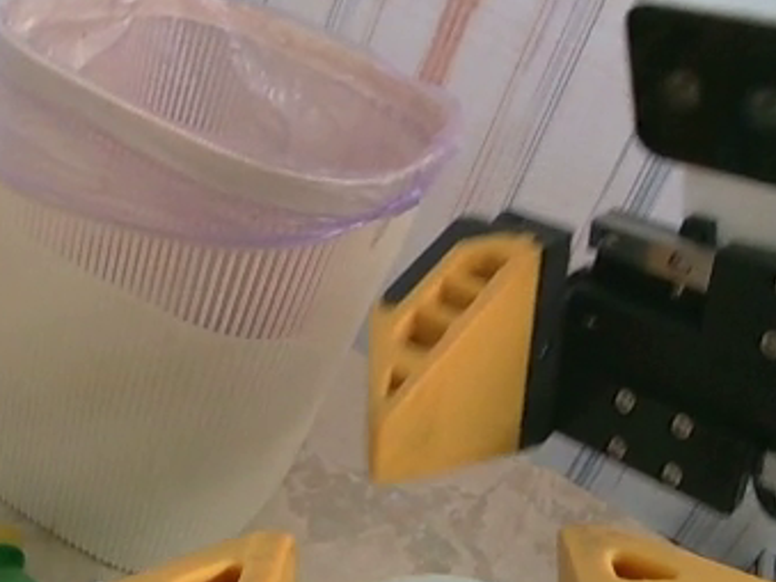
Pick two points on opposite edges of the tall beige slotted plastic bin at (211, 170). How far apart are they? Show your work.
Real size: about 36.6 cm
Edges: (6, 499), (258, 8)
Size in pixels = sqrt((258 - 6)^2 + (499 - 8)^2) = 552 px
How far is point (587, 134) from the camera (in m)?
0.802
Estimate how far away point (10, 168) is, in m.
0.460
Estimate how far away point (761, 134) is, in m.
0.182
